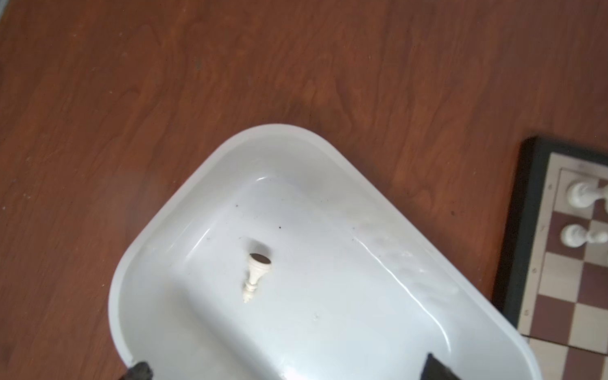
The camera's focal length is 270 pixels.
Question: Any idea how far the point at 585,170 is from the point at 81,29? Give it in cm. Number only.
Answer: 41.4

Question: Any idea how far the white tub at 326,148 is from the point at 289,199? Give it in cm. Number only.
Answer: 7.2

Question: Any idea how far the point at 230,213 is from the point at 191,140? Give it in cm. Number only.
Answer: 6.4

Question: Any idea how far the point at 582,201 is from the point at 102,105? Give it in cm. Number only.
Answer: 38.0

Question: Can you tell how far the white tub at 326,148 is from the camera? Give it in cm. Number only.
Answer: 15.8

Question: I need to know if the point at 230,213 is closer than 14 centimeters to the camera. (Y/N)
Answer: N

